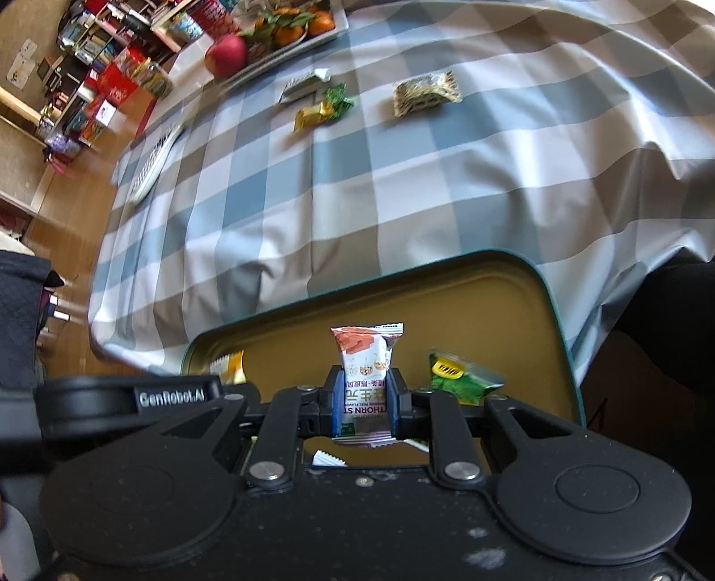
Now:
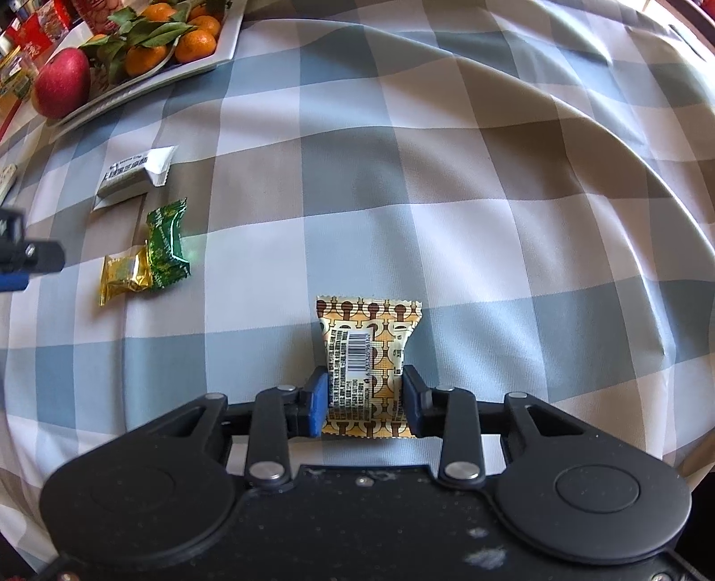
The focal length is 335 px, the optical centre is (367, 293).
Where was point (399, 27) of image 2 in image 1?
out of view
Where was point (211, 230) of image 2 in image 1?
[361, 92]
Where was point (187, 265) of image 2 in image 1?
[352, 103]
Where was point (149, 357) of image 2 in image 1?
[330, 147]
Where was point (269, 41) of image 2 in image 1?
[366, 19]
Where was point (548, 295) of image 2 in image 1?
[546, 84]
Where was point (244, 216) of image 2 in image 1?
[379, 84]
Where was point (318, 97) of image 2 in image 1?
[405, 36]
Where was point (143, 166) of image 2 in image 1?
[313, 74]
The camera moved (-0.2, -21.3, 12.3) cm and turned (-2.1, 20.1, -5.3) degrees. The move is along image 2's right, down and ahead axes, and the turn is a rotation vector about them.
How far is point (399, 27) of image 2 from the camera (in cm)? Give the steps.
Same point in image 1: out of view, so can't triangulate
Estimated depth ≈ 22.9 cm
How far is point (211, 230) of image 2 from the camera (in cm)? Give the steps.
Same point in image 1: (361, 92)
Lens distortion: too large to triangulate
Estimated depth ≈ 19.0 cm
